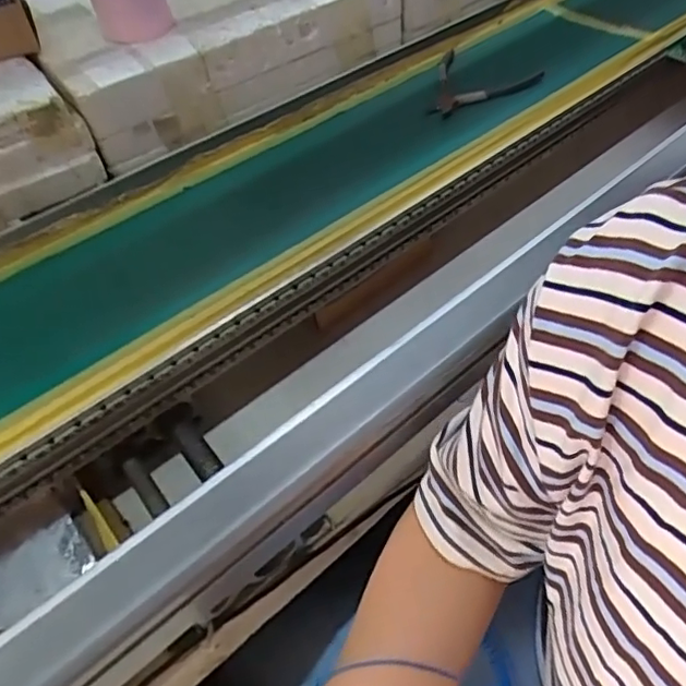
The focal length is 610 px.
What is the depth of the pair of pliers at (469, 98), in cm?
71.1
